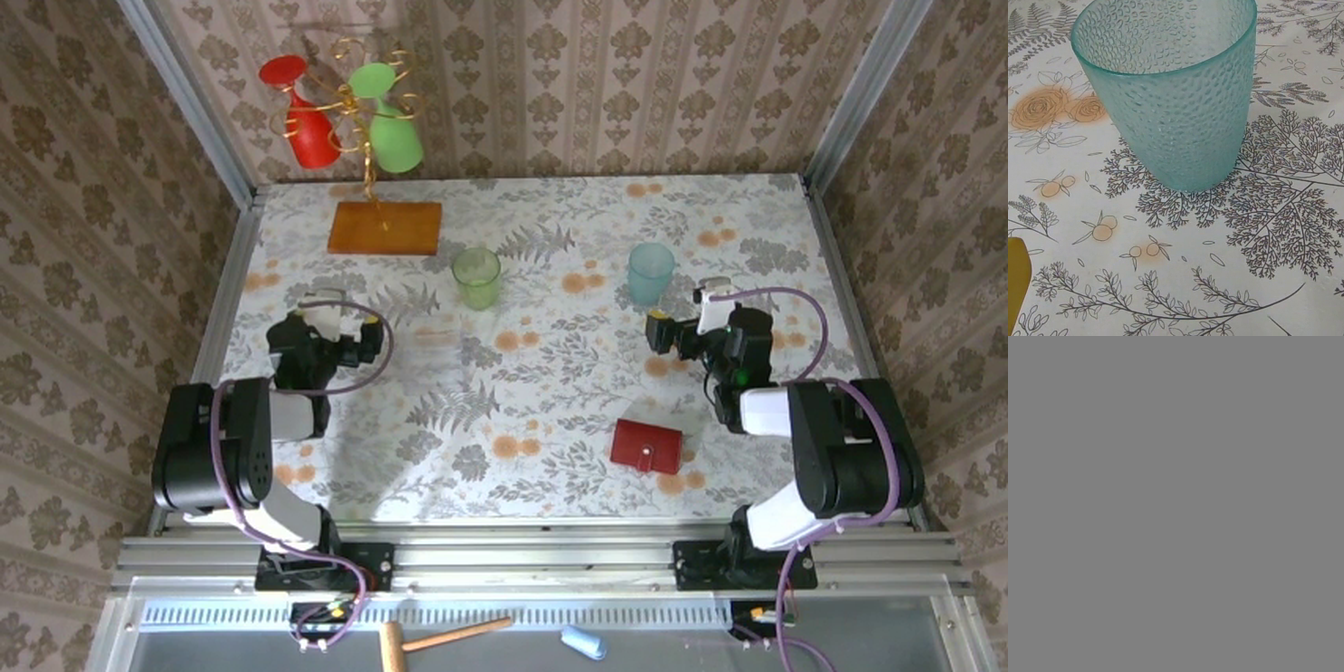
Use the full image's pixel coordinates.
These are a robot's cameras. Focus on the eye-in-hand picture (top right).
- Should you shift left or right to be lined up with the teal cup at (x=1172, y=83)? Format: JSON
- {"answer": "left"}
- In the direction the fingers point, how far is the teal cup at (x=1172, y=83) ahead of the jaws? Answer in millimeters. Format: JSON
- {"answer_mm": 46}
